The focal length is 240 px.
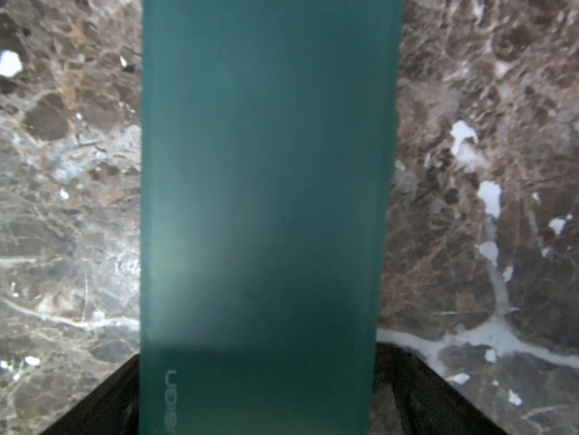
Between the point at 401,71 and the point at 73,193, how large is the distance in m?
0.126

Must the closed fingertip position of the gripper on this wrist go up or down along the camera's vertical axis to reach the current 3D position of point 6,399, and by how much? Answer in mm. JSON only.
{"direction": "down", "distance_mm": 18}

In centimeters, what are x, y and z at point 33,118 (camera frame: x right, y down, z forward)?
(-9.4, -3.4, 8.2)

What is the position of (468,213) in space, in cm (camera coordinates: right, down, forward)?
(6.4, -0.1, 9.4)

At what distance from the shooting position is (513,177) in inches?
3.70

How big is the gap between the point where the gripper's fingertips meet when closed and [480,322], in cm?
8.0

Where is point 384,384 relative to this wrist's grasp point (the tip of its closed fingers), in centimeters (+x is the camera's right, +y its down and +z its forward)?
(4.4, 0.8, 0.3)

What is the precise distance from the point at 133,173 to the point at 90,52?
0.137 ft

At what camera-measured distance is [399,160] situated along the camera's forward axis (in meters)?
0.091

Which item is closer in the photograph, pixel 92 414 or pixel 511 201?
pixel 92 414

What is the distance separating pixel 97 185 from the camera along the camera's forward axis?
85 mm

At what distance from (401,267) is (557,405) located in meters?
0.080

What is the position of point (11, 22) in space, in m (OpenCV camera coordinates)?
(-0.099, -0.064, 0.079)

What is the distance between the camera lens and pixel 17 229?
0.085 m

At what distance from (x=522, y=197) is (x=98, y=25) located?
16.1cm

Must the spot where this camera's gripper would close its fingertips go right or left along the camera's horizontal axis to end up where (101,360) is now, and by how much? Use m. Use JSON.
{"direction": "left", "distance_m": 0.068}

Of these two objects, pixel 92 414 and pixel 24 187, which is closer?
pixel 92 414

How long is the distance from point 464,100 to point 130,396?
145 millimetres

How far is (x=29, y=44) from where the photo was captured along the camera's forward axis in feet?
0.262

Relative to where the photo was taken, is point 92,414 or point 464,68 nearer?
point 92,414

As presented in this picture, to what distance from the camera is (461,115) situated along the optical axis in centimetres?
9.1

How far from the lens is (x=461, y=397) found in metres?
0.071

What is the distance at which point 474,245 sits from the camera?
0.312 feet

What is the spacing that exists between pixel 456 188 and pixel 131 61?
0.124m

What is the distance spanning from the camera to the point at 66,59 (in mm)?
81
